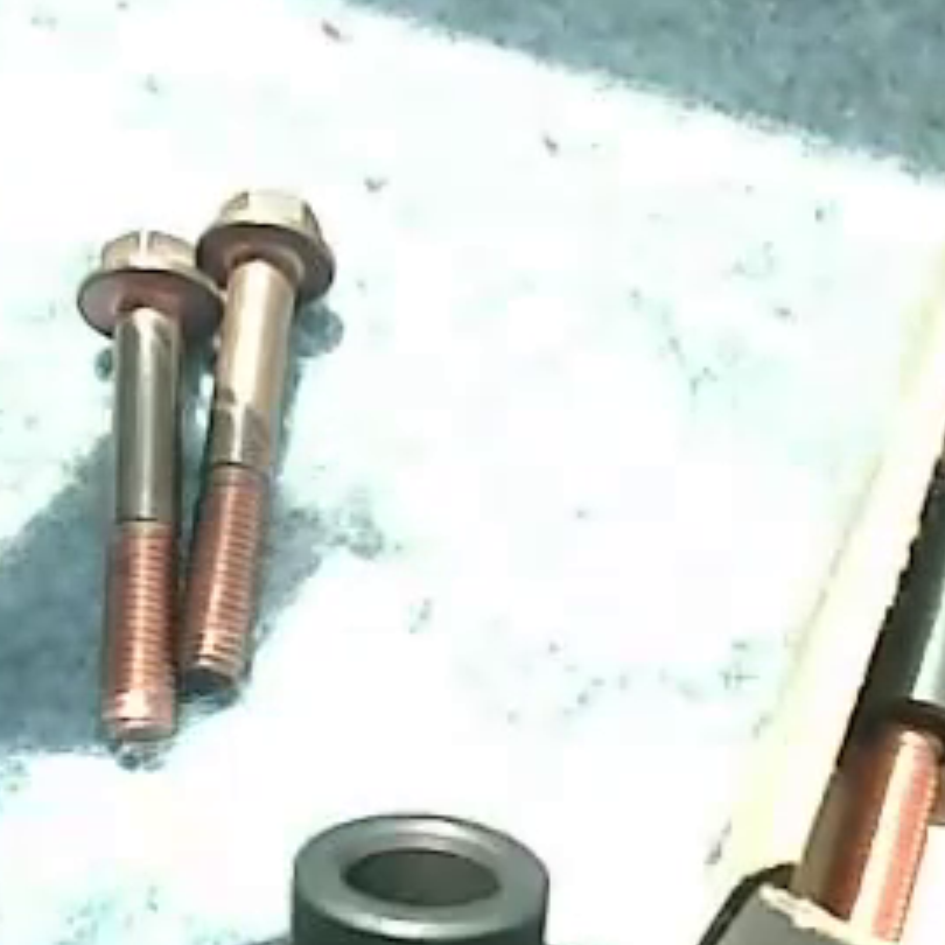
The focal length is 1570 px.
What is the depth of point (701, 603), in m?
0.222
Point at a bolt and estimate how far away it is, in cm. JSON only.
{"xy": [267, 253], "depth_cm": 22.7}
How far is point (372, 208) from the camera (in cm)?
24.9
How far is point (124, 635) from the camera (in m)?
0.205
